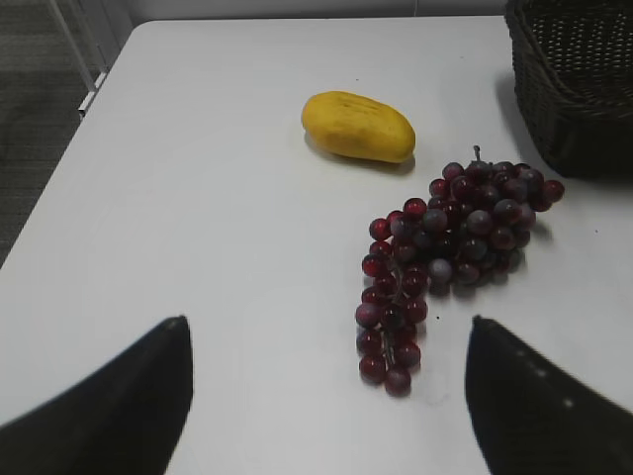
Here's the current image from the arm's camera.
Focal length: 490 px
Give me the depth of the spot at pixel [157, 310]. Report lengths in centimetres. about 37.5 cm
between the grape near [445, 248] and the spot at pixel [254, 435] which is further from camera the grape near [445, 248]
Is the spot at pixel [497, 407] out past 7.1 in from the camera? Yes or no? no
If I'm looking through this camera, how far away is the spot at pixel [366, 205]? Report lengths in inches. about 17.3 in
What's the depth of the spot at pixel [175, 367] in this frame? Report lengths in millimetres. about 108 mm
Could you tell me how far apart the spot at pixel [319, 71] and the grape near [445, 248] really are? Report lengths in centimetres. about 29.2 cm
